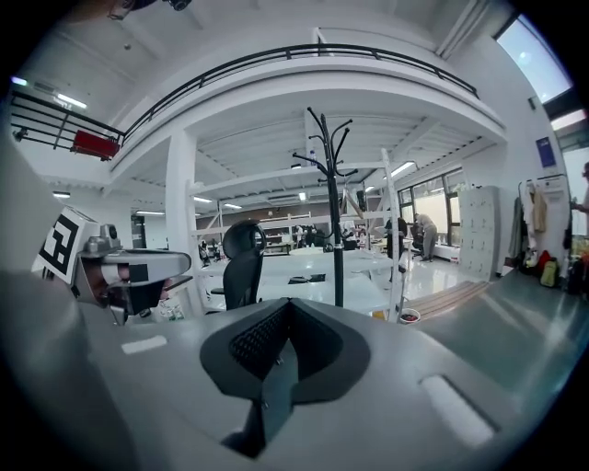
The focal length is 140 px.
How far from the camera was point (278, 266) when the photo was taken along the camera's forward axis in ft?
4.331

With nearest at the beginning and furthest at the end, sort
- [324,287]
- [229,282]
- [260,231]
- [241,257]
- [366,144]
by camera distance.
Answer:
[229,282] < [241,257] < [260,231] < [324,287] < [366,144]

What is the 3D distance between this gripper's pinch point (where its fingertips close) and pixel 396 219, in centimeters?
124.8

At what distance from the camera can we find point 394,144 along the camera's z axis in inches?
86.61

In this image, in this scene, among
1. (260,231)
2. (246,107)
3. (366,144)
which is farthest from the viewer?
(366,144)

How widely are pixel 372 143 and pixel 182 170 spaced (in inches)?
122.77

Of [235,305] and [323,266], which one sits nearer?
[235,305]

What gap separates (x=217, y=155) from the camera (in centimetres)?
227.2

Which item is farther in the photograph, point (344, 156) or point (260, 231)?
point (344, 156)

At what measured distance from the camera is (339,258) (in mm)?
704

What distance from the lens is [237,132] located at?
1.744 metres

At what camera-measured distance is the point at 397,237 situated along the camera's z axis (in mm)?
1006

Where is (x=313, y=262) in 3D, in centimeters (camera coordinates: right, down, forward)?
(18.7, 31.0, 131.8)

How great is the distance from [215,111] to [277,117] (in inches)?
32.76

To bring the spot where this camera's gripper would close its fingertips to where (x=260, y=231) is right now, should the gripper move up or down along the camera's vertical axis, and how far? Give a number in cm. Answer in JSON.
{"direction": "up", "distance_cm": 4.9}

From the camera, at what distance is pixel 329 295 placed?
4.584ft

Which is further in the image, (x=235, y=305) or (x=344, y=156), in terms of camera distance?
(x=344, y=156)

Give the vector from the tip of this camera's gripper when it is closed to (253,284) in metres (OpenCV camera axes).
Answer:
(-0.247, 0.288, 0.719)

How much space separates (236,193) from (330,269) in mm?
1342

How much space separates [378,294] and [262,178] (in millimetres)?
1580

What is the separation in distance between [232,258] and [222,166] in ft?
9.971

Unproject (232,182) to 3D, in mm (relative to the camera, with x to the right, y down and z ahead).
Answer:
(-563, -440, 1178)

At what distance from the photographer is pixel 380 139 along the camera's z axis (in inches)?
82.01

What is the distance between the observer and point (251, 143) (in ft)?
6.918

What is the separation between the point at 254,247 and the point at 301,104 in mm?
1469

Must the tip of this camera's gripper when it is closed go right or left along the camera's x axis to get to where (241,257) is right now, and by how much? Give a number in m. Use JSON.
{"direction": "left", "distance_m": 0.201}

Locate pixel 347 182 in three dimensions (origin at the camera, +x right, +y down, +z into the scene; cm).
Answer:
(65.2, -58.7, 159.2)
